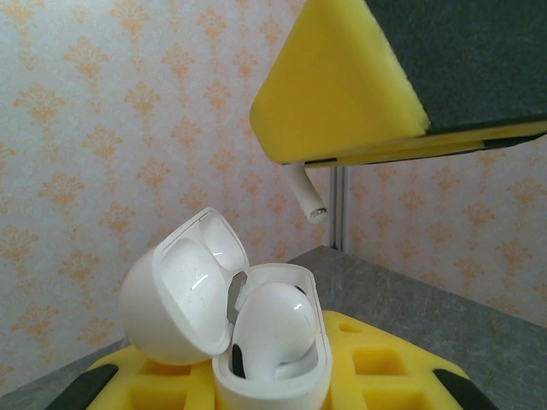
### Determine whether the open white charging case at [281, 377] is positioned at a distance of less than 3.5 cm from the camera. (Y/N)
N

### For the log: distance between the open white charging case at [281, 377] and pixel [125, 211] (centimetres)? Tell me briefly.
Roughly 56.2 cm.

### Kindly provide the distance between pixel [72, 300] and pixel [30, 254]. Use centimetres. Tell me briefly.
Looks like 9.9 cm.

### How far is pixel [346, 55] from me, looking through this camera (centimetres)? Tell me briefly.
6.0 cm or so.

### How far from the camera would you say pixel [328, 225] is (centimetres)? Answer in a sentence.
That's 94.2 cm.

